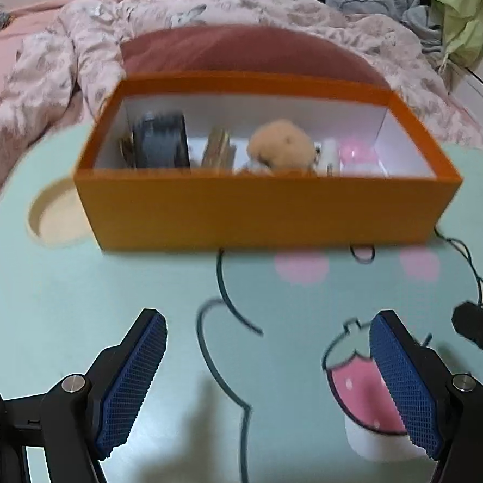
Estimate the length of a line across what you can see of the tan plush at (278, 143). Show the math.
Physical span ≈ 5.3 cm
Edge pixels: (255, 132), (314, 162)
Apparent span = √((314 − 255)² + (162 − 132)²) = 66 px
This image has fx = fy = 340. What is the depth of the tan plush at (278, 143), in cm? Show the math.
Depth = focal length × physical span / apparent span = 340 × 5.3 / 66 = 27.3 cm
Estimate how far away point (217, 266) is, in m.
0.206
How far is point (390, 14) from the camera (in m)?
0.875
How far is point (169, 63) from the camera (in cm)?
33.9
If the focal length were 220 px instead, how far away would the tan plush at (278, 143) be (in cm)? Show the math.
Depth = focal length × physical span / apparent span = 220 × 5.3 / 66 = 17.7 cm
